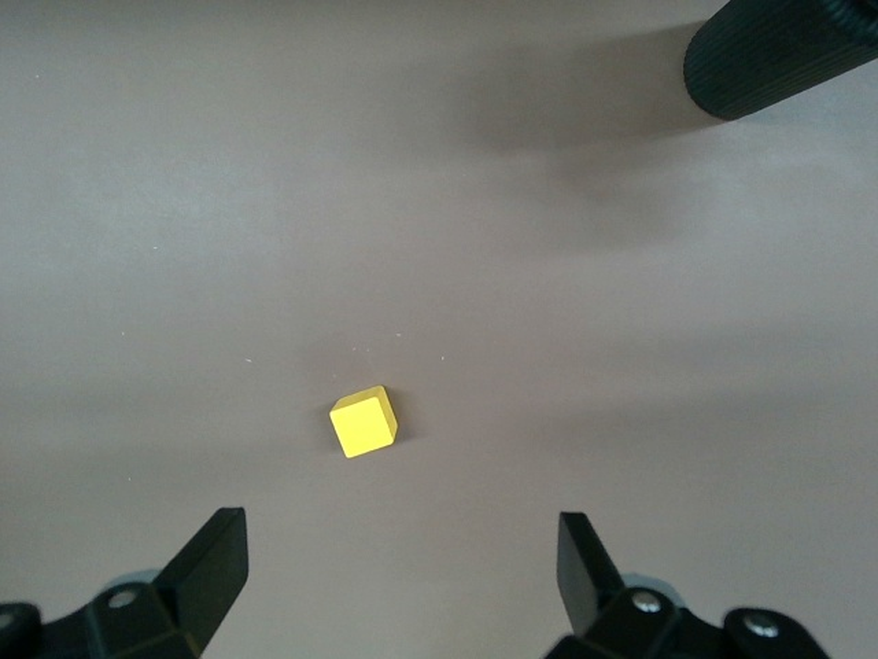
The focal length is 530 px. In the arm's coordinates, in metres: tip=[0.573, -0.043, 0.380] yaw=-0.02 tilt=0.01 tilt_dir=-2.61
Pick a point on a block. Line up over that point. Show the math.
Block: pixel (364, 422)
Where the gripper would land: (432, 344)
Gap right in the picture ≈ -0.064 m
Gap up in the picture ≈ -0.065 m
Picture right, in the arm's axes = (cos(yaw), sin(yaw)) = (cos(-0.02), sin(-0.02)) = (1.000, -0.020)
Picture up, in the arm's axes = (-sin(yaw), cos(yaw)) = (0.020, 1.000)
Move = gap right × picture right + gap up × picture up = -0.064 × (1.000, -0.020) + (-0.065) × (0.020, 1.000) = (-0.065, -0.064) m
New position = tip + move = (0.573, -0.043) + (-0.065, -0.064) = (0.508, -0.107) m
Distance to move = √((-0.065)² + (-0.064)²) = 0.091 m
Lined up before the move (within 0.02 m)? 0.091 ≥ 0.02, so no
